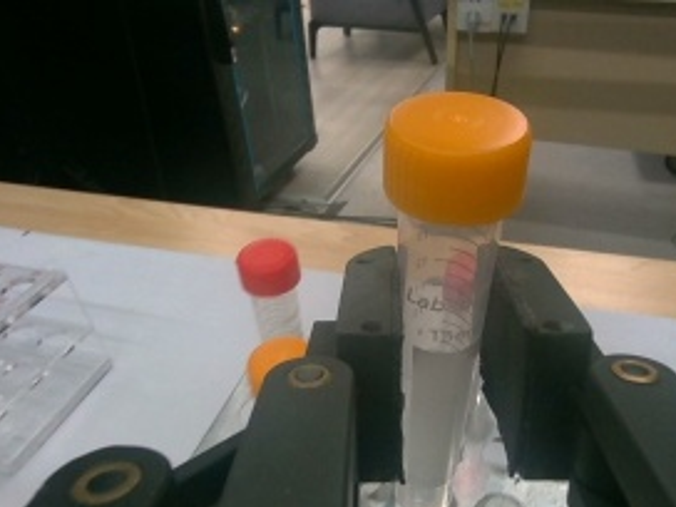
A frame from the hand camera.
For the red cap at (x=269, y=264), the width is 0.8 inches.
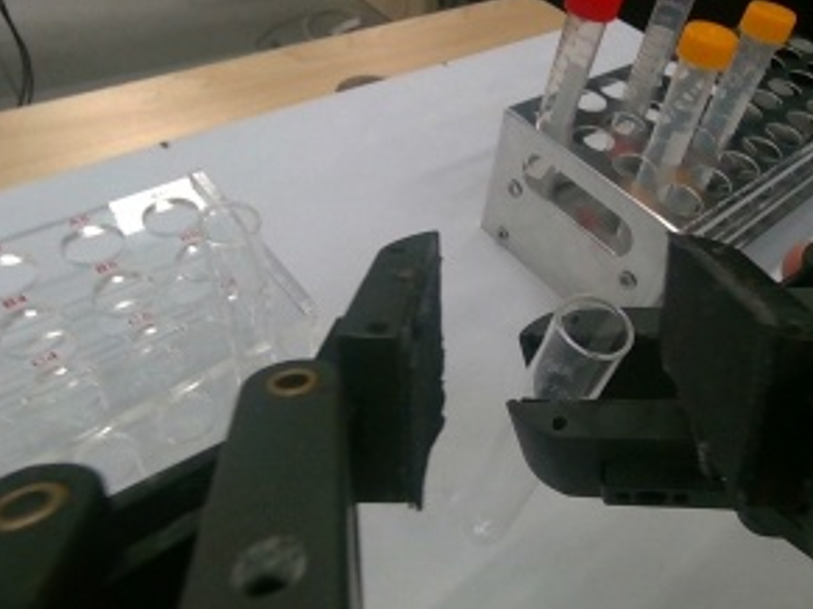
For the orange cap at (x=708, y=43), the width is 0.8 inches.
